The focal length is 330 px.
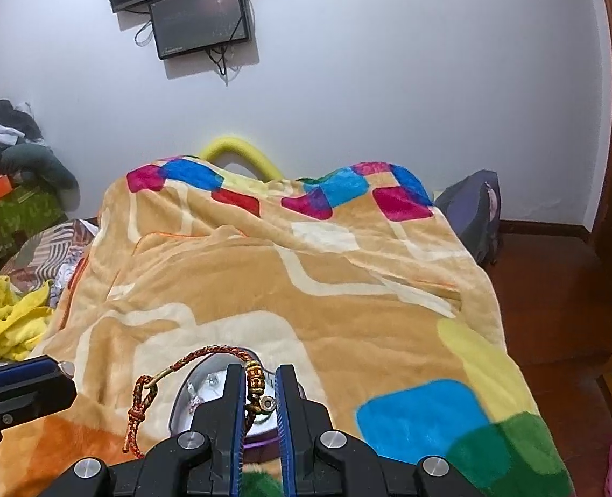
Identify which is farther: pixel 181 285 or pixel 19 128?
pixel 19 128

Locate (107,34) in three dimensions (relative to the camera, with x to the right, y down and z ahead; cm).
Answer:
(-84.5, -104.9, 110.4)

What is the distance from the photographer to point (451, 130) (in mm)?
1356

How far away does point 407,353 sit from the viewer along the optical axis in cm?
27.2

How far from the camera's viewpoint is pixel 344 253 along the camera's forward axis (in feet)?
1.897

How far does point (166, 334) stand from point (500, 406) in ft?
1.083

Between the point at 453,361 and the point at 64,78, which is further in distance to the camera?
the point at 64,78

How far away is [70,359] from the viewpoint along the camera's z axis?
0.272 meters

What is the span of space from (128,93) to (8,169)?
70.5cm

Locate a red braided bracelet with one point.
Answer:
(211, 354)

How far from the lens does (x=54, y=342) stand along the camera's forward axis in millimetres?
329

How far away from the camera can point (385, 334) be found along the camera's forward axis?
0.985 ft

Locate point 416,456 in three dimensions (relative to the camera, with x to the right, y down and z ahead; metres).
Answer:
(0.083, 0.139, 0.189)

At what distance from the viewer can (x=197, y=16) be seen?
41.51 inches

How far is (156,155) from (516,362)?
67.86 inches

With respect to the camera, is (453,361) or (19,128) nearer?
(453,361)

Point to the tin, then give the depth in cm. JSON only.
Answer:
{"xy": [206, 385], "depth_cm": 23.9}

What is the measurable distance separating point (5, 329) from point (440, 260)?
795mm

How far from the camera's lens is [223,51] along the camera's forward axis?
47.49 inches
